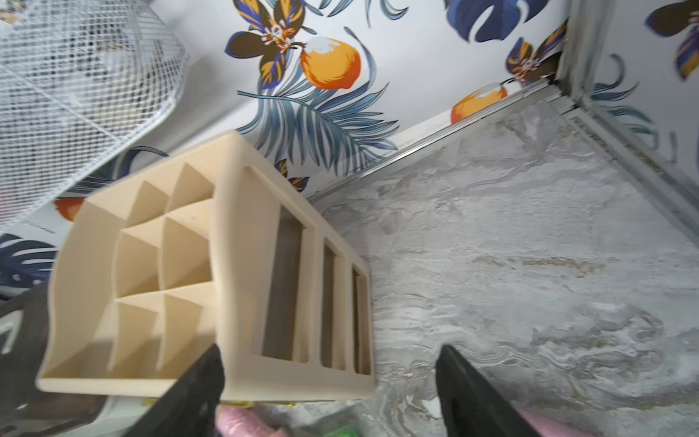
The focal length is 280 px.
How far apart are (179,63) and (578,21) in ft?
1.621

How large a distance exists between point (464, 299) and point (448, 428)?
11.41 inches

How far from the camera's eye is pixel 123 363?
207 millimetres

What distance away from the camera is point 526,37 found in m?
0.420

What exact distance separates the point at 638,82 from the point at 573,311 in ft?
0.927

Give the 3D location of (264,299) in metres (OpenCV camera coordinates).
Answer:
(-0.062, 0.054, 0.201)

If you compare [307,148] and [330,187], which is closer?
[307,148]

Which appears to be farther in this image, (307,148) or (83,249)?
(307,148)

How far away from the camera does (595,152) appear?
1.229 feet

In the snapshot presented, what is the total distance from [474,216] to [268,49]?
13.69 inches

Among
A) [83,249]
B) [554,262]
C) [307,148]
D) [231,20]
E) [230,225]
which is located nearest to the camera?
[230,225]

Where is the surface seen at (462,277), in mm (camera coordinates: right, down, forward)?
(144, 69, 372)

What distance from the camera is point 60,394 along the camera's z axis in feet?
1.028

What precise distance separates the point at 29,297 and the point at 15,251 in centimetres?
23.8

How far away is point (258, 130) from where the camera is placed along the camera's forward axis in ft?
1.422

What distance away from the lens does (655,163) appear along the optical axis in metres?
0.350

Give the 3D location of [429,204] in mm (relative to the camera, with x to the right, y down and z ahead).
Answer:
(121, -21, 435)

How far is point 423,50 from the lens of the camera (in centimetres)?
39.7

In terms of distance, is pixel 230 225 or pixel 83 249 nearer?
pixel 230 225

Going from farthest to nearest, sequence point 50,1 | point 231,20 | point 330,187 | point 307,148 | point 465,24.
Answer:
point 330,187
point 307,148
point 465,24
point 231,20
point 50,1

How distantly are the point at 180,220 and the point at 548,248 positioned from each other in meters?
0.392

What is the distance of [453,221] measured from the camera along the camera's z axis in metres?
0.409

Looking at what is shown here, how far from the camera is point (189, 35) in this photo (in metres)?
0.310
